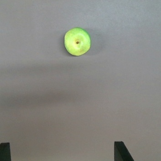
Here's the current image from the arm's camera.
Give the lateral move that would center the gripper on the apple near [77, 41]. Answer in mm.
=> Right 24 mm
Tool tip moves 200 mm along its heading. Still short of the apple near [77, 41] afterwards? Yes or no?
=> Yes
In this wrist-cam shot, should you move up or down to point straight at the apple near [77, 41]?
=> Up
